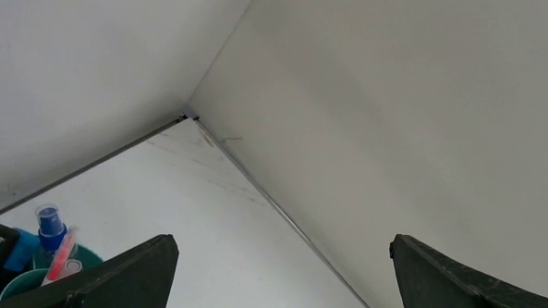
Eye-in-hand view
> how far in front of the tool tip is the round teal container at pixel (28, 280), along the approach
Answer in m. Reply in plain English.
The gripper's remaining advance to be level with the round teal container at pixel (28, 280) is 0.062 metres.
> Does the round teal container at pixel (28, 280) appear on the left or right relative to the tool tip? Reply in plain English.
In the photo, the round teal container at pixel (28, 280) is found to the left of the gripper.
